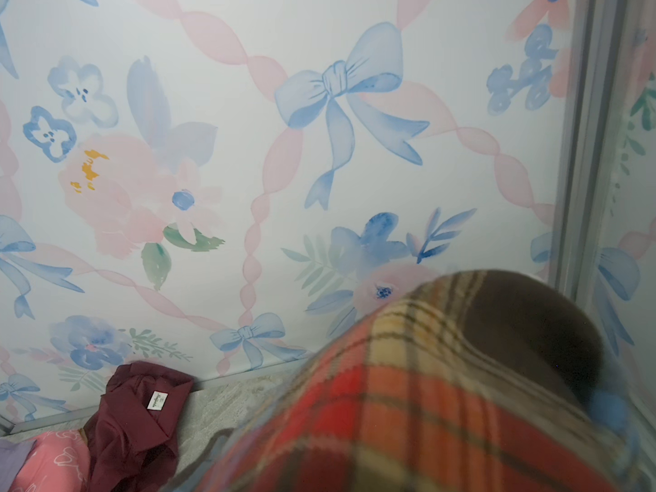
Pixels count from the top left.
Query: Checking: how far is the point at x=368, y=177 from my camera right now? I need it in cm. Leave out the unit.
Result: 39.8
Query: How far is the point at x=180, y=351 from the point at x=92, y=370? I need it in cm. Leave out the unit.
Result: 20.5
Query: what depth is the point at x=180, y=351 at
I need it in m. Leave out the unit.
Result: 0.562
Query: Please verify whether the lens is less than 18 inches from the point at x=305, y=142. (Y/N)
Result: Y.
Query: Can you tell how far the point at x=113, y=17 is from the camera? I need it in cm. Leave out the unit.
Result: 29.5
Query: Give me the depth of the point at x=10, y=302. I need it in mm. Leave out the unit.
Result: 482
